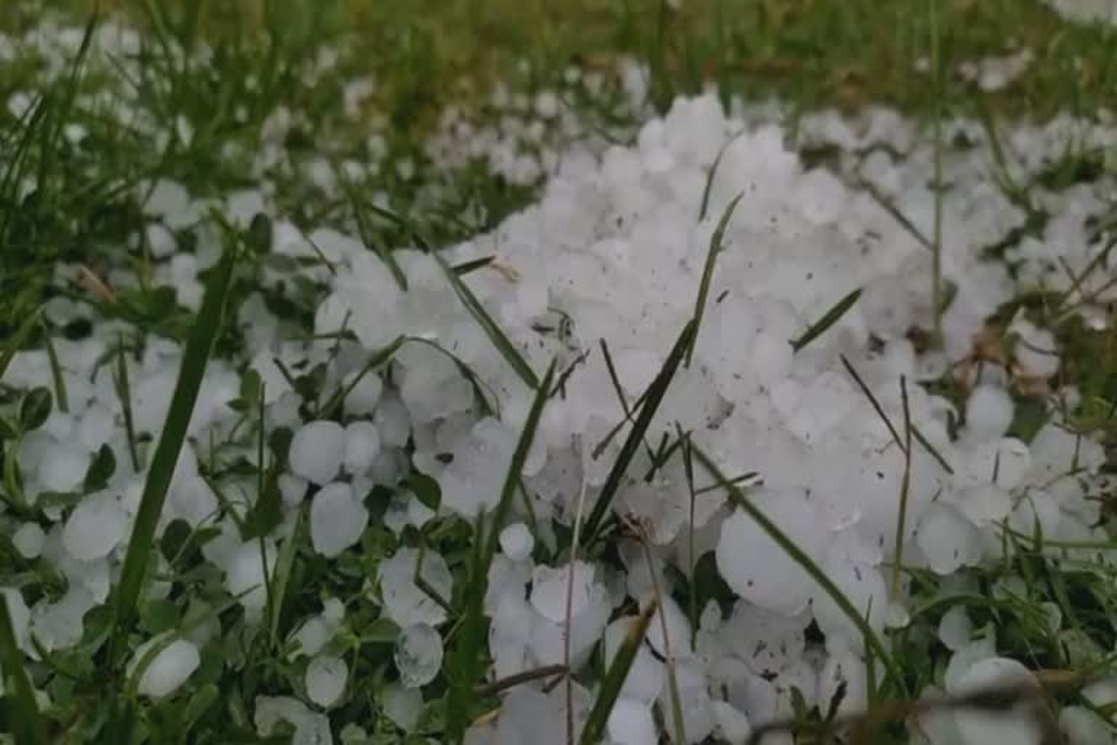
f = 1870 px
> What distance is there between the clump of ice located at (767, 556) and the spot at pixel (531, 591)?
A. 6.6 cm B. 3.7 cm
B
> Need depth of the clump of ice located at (767, 556) from the camera.
A. 28.1 cm B. 55.8 cm
A
> Work out how far the spot at pixel (1059, 633) is from the camera's viewpoint.
A. 29.4 cm B. 15.2 cm
A
